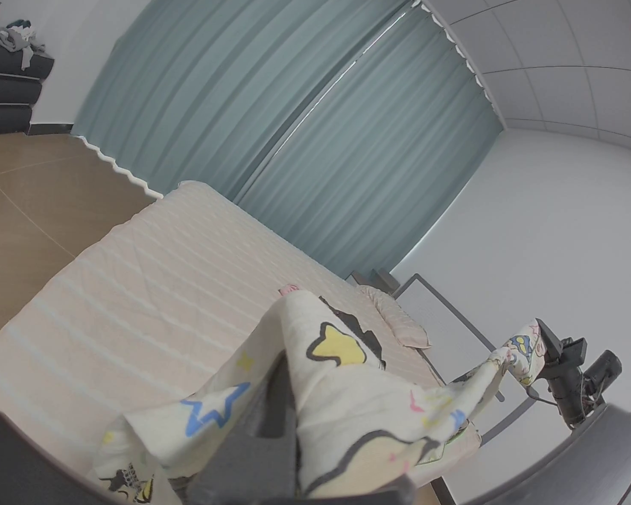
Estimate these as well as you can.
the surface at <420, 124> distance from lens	172.7 centimetres
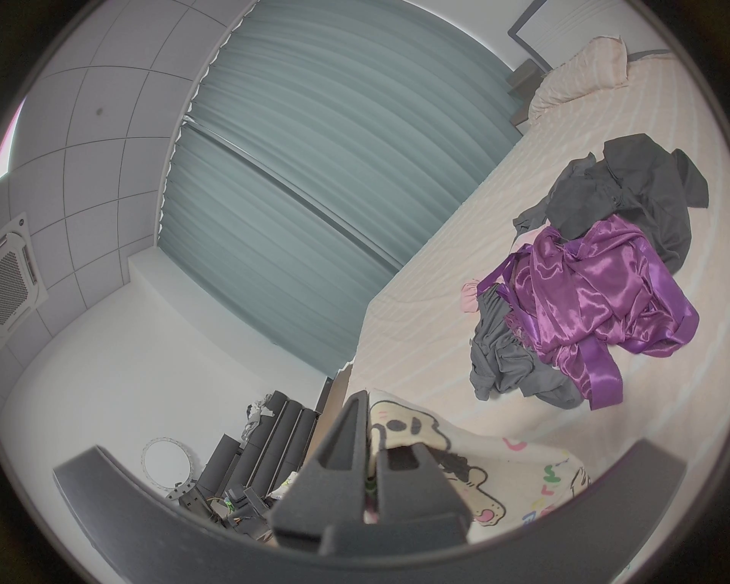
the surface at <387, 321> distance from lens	85.1 centimetres
